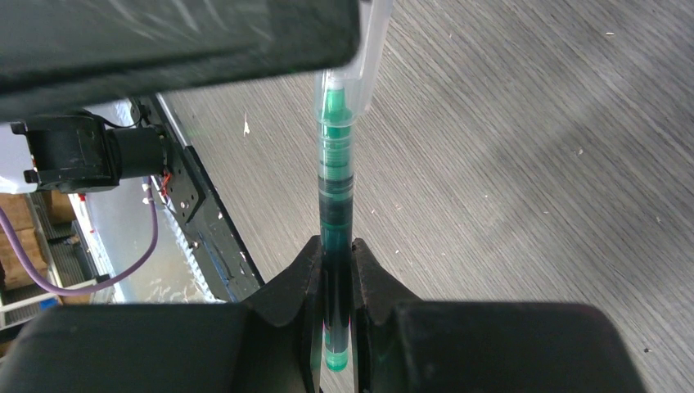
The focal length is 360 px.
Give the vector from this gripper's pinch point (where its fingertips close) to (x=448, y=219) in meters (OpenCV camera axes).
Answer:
(0.072, -0.006, 0.080)

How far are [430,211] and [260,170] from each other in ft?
0.605

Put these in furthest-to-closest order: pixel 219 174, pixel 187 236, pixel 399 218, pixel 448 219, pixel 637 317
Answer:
pixel 187 236
pixel 219 174
pixel 399 218
pixel 448 219
pixel 637 317

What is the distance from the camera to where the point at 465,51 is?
203mm

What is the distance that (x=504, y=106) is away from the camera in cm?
19.5

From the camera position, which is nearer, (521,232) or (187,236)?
(521,232)

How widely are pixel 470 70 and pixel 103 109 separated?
615 mm

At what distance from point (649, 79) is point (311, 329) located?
18.0 cm

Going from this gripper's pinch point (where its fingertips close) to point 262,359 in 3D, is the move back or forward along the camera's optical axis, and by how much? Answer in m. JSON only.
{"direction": "back", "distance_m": 0.101}

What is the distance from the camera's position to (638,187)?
16.4 centimetres

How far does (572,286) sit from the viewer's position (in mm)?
190

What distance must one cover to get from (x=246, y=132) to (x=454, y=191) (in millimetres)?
221

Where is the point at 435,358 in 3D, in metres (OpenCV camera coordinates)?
(0.008, 0.014, 0.031)

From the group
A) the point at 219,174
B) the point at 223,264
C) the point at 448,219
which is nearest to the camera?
the point at 448,219

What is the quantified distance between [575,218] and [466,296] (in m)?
0.083

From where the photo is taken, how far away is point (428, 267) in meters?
0.246

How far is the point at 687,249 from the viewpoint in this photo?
0.157 meters

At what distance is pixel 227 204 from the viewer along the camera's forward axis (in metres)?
0.405

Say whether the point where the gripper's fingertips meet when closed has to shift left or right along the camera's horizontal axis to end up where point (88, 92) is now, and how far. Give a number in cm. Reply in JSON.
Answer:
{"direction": "left", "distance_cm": 3.2}

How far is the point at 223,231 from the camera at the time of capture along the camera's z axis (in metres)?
0.419

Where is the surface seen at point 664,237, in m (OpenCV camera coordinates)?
(0.148, 0.017, 0.161)

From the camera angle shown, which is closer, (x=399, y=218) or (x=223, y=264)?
(x=399, y=218)

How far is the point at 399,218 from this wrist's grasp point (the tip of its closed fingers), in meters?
0.113

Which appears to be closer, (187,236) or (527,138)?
(527,138)

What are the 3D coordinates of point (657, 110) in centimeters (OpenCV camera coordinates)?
(14.0, -4.0, 15.5)

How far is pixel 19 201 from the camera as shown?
3.287 metres

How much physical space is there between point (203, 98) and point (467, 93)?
0.303 metres
